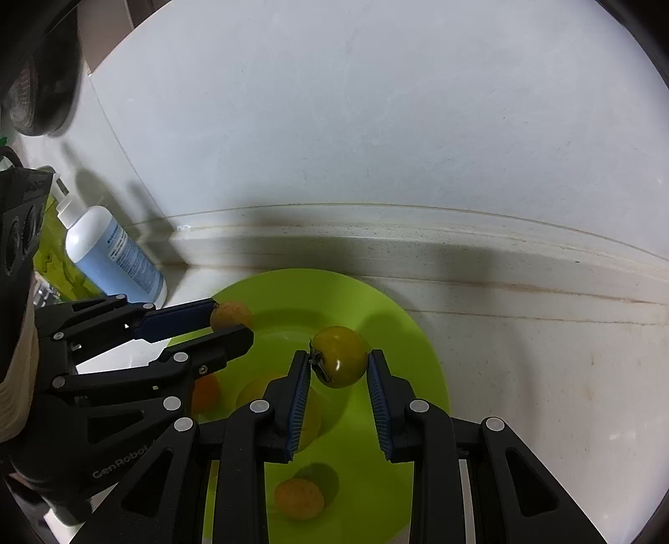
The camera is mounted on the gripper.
the yellow-green tomato at pixel [340, 357] depth:
4.3 inches.
distant one of point [308, 173], point [361, 474]:
Point [308, 173].
the yellow-green tomato at pixel [340, 357] ↔ point [294, 426] distance:
1.6 inches.
point [121, 310]-point [294, 426] closer to camera:
Point [294, 426].
point [475, 409] to point [121, 310] dist:
9.0 inches.
nearer of point [178, 371] and point [495, 408]:
Point [178, 371].
point [475, 409] z distance from camera:
5.6 inches.
range point [361, 474] to point [495, 408]:
3.9 inches.
